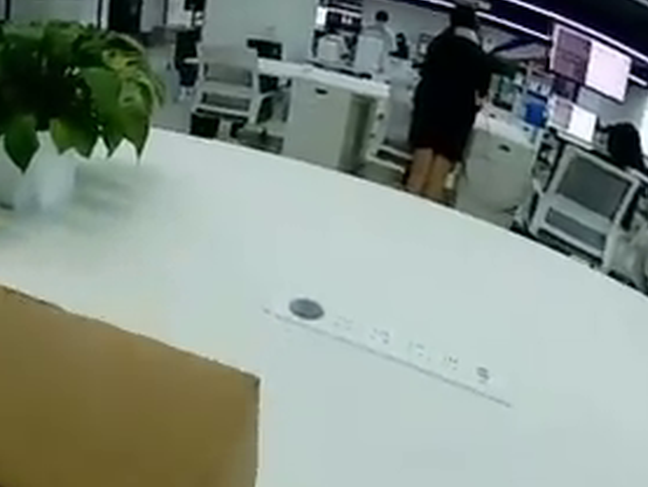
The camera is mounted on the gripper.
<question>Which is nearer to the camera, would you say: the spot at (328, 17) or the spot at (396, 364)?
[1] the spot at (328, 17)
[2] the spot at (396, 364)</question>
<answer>2</answer>
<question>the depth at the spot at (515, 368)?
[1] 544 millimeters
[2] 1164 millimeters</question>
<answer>1</answer>
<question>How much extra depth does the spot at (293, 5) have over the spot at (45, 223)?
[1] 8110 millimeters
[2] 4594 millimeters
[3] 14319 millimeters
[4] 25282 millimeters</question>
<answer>2</answer>
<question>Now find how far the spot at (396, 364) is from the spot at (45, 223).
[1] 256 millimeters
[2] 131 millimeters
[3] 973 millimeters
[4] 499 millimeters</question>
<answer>4</answer>
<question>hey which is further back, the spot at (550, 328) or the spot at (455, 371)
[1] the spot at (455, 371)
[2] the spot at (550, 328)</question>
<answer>2</answer>
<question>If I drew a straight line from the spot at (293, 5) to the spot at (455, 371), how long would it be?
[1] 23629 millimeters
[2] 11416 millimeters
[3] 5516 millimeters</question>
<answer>3</answer>
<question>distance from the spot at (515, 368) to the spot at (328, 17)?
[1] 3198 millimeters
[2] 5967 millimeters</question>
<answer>2</answer>
